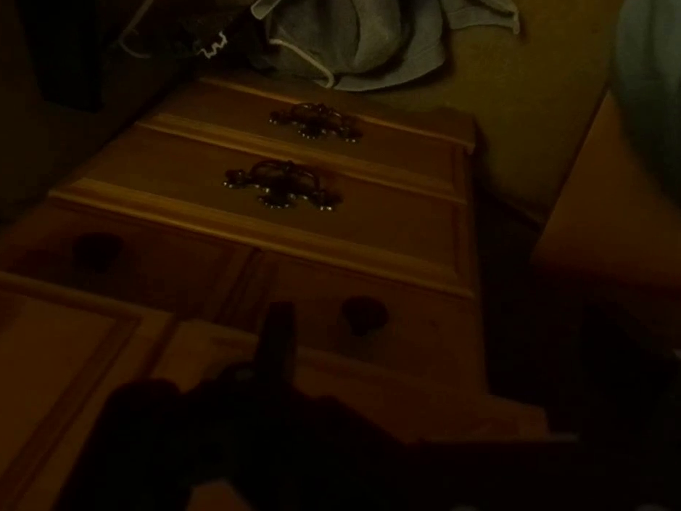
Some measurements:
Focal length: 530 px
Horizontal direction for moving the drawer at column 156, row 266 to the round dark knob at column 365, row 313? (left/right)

Right.

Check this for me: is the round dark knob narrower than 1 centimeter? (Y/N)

N.

